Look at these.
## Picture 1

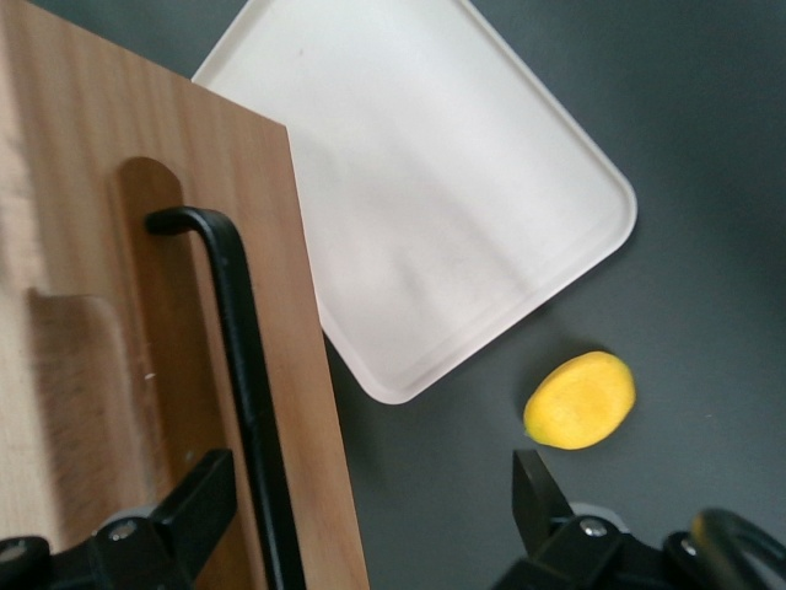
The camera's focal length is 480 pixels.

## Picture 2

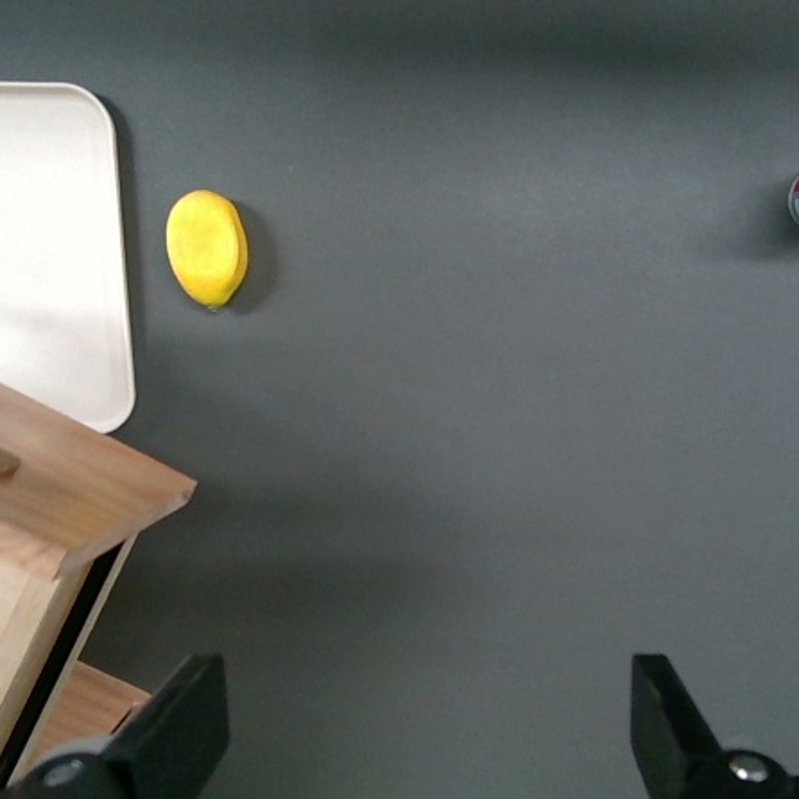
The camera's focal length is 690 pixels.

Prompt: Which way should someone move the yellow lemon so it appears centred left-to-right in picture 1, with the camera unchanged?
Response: left

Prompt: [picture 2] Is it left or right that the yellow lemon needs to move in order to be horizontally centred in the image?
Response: right

